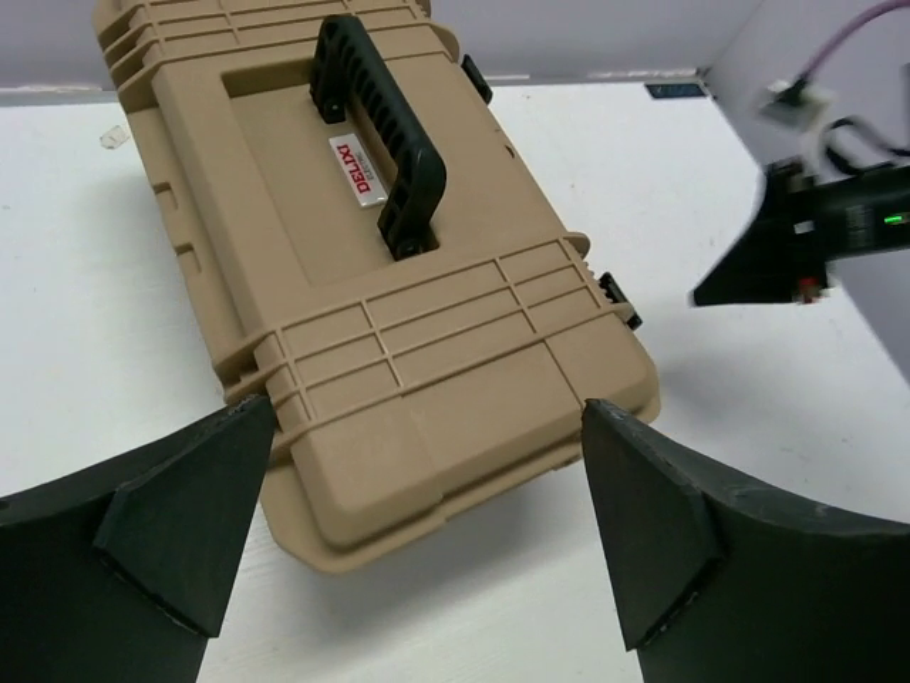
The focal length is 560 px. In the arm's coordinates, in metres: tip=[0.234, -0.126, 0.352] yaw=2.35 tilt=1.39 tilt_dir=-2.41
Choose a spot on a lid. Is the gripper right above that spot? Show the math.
Lid: at (428, 413)
Where the gripper would land: (361, 511)
Offset right in the image: about 0.029 m
Offset up in the image: about 0.050 m
Image right, in the arm's axes = (cos(yaw), sin(yaw)) = (cos(2.35), sin(2.35)) = (-0.703, 0.711)
Image up, in the arm's axes = (-sin(yaw), cos(yaw)) = (-0.711, -0.703)
Move = offset right * image right + offset up * image up = 0.029 * (-0.703, 0.711) + 0.050 * (-0.711, -0.703) = (-0.056, -0.015) m
New position = tip + move = (0.234, -0.126) + (-0.056, -0.015) = (0.178, -0.141) m
Distance to move = sqrt((-0.056)^2 + (-0.015)^2) = 0.058 m
Lined up (within 0.02 m)? 0.058 >= 0.02, so no
